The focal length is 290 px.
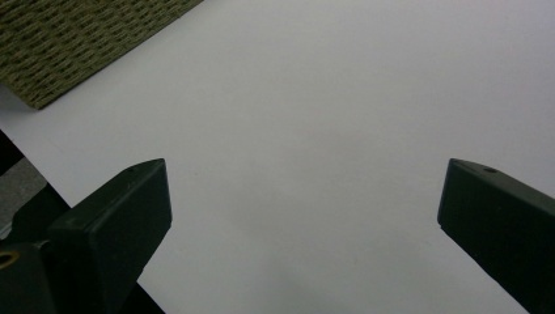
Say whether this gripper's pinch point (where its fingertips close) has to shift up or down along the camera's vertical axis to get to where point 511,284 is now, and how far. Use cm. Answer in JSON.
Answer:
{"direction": "down", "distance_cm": 2.5}

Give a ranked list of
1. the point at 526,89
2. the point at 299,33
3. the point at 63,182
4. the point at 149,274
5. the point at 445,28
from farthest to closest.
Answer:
the point at 299,33
the point at 445,28
the point at 63,182
the point at 526,89
the point at 149,274

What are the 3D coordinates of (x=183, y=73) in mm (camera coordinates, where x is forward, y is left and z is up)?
(354, 116, 103)

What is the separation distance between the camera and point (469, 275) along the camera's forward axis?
0.568 feet

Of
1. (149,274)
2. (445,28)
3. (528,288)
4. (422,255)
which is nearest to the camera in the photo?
(528,288)

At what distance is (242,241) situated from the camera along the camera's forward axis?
212mm

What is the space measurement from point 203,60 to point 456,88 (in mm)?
285

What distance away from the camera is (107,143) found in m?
0.30

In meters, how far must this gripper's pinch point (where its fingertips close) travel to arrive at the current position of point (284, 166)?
0.13

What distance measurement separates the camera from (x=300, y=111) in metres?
0.28

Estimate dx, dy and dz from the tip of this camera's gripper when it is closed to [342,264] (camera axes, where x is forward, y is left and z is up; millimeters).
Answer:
(77, -35, -66)

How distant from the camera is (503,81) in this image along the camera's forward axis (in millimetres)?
255

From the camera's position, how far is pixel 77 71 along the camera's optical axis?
0.37m

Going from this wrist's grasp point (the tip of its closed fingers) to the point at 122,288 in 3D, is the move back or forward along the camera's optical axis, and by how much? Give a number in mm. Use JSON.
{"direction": "back", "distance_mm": 47}

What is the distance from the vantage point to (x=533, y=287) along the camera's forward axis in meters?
0.07

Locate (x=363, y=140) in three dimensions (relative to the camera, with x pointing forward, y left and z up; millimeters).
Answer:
(246, -75, 14)

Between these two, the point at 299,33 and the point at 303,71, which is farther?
the point at 299,33

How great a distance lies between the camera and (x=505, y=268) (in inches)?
2.84

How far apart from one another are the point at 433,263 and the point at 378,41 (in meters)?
0.24

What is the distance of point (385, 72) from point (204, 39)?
246 millimetres

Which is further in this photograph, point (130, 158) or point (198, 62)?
point (198, 62)

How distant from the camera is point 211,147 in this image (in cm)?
27.3

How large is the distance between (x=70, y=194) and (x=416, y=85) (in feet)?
1.14

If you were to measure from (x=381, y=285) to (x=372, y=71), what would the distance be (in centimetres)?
20.9

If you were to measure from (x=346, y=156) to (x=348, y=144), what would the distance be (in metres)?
0.01

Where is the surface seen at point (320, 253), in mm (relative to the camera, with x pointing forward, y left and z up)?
(197, -30, -67)
